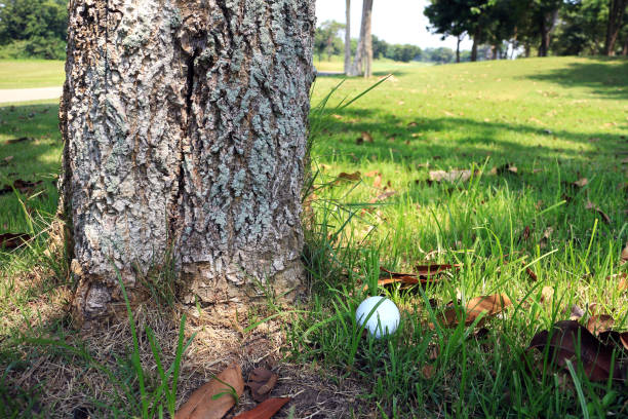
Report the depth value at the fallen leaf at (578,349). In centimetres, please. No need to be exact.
It's 47 cm away.
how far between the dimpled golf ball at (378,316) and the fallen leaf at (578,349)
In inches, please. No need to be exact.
They're about 7 in apart.
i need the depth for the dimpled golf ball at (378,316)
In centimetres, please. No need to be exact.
49 cm from the camera.
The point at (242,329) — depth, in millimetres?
496 mm from the camera.
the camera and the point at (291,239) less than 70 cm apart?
Yep
